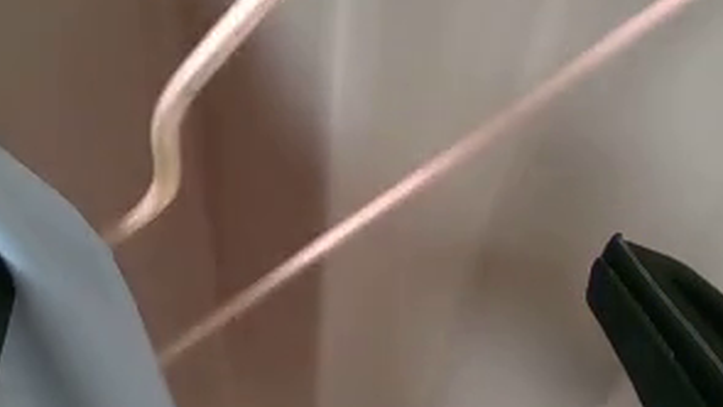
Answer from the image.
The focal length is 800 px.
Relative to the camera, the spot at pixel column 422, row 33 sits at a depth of 34.9 cm.
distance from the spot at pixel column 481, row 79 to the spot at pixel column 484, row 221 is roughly 9.2 cm
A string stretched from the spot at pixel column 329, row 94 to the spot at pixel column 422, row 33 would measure 5.6 cm.
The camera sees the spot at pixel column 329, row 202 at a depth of 43.7 cm.
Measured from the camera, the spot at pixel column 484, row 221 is 42.5 cm away.
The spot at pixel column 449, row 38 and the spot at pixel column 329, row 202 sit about 12.4 cm from each other.
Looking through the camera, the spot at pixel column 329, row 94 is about 38.3 cm away.
